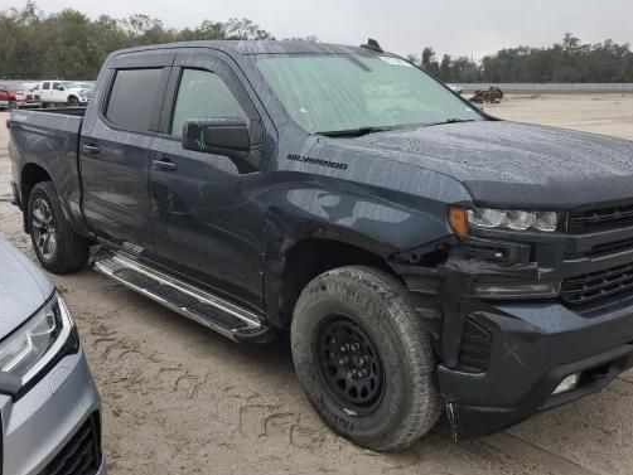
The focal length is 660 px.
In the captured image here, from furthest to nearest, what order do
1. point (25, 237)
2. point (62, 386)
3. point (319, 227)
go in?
point (25, 237)
point (319, 227)
point (62, 386)

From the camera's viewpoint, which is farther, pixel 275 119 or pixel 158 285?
pixel 158 285

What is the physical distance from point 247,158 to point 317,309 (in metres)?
0.86

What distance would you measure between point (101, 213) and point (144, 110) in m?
0.88

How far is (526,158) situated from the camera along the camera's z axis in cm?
281

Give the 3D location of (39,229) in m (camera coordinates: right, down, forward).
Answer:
(-2.40, -0.07, 5.75)

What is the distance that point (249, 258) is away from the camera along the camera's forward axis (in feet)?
11.4

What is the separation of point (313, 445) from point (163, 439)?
72 cm

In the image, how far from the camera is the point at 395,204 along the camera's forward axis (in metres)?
2.73

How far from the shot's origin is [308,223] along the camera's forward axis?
3.05 m

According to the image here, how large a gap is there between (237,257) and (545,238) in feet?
5.48

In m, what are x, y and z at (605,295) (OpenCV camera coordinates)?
(1.19, 0.24, 2.72)

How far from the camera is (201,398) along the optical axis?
3.57 m

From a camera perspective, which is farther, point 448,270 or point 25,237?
point 25,237

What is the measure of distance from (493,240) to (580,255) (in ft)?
1.24

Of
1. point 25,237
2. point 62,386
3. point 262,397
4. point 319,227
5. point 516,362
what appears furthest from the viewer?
point 25,237

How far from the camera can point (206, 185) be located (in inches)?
144

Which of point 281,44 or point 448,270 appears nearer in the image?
point 448,270

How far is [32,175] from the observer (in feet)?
19.0

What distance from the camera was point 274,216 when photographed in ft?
10.6

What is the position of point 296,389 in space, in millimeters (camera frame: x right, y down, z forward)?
(-108, 846, 3684)

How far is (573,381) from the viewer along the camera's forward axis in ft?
8.79

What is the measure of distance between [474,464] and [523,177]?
1337 millimetres
